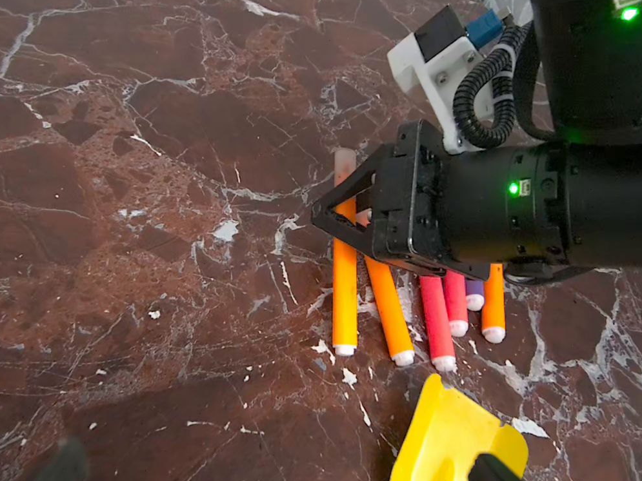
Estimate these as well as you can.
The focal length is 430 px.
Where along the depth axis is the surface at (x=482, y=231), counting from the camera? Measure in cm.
22.4
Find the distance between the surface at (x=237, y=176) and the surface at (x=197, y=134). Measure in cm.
4.9
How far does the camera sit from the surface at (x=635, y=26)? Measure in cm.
14.8
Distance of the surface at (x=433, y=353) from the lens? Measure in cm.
31.0
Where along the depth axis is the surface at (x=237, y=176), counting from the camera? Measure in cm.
33.7
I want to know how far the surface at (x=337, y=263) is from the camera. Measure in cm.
31.2
